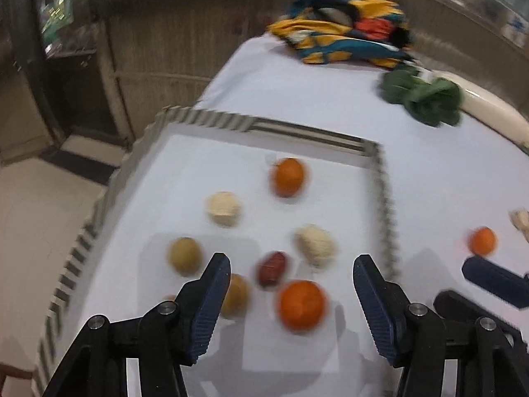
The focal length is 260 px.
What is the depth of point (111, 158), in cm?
118.5
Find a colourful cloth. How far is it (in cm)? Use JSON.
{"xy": [344, 32], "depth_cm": 39.3}
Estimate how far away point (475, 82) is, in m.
0.526
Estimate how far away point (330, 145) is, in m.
0.246
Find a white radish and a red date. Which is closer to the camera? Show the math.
White radish: pixel (500, 115), depth: about 36.9 cm
Red date: pixel (271, 268), depth: about 16.7 cm
Compare the depths: 16.7 < 36.9
Closer to the camera: red date
